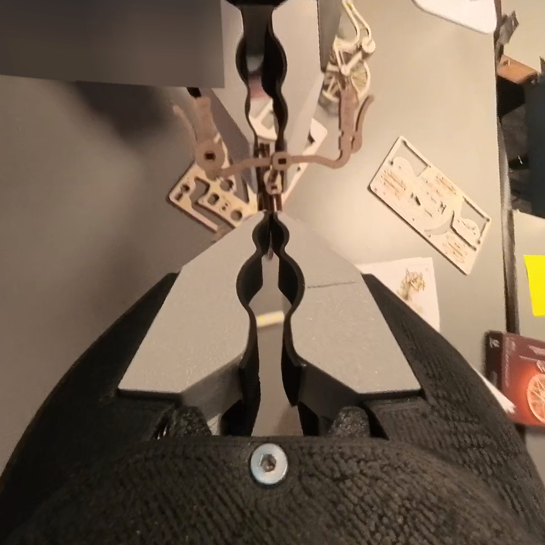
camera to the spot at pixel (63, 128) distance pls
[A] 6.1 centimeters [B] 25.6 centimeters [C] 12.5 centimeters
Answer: B
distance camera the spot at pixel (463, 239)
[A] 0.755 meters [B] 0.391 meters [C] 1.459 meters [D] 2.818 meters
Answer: B
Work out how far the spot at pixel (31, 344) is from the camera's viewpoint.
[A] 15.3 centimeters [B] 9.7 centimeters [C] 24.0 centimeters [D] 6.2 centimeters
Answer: C
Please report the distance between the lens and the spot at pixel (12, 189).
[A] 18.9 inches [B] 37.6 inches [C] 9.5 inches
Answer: C
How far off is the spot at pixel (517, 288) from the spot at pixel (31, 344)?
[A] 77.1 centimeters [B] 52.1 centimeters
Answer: B
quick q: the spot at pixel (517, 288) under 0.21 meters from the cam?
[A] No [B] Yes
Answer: A
